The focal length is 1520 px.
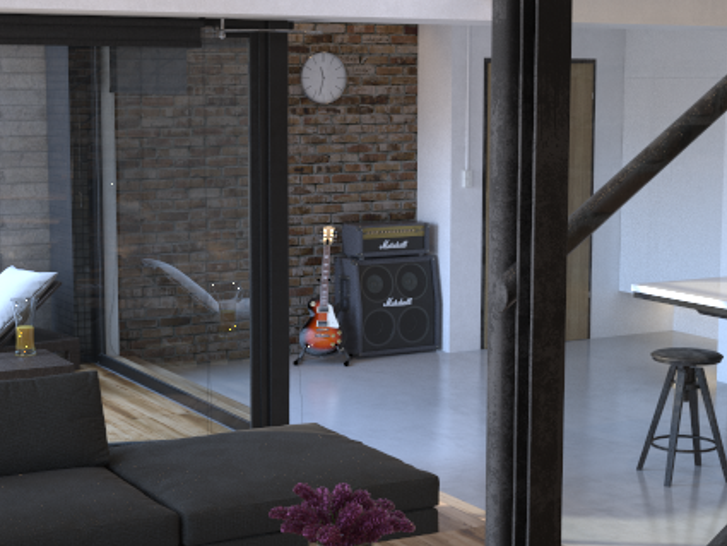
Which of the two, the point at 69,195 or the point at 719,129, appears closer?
the point at 719,129

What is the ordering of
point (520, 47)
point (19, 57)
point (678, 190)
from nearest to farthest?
point (520, 47) < point (678, 190) < point (19, 57)

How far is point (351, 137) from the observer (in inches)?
432

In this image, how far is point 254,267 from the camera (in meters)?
7.32

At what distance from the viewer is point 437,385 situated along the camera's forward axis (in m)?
9.84

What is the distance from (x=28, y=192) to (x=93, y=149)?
360 mm

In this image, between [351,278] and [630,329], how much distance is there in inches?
382

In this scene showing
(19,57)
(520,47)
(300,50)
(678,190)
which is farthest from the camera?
(300,50)

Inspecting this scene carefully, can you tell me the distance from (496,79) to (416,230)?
9921 millimetres

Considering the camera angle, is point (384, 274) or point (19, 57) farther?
point (384, 274)

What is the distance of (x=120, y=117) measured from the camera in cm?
711

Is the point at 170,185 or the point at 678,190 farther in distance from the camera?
the point at 170,185

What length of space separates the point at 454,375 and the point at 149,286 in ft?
11.2

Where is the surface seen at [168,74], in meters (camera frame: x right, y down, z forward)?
(-0.92, -0.93, 7.14)

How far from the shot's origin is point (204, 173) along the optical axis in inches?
285

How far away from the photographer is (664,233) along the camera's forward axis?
3.53 ft

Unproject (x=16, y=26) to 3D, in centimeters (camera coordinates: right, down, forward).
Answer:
(-149, -106, 654)

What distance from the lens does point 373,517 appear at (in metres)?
4.17

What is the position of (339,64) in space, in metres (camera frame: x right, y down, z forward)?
(-0.17, -1.49, 10.80)

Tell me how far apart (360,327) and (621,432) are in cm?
966

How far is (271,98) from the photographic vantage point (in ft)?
23.6

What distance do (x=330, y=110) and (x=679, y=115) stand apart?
32.3 ft

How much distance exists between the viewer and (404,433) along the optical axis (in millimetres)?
8511
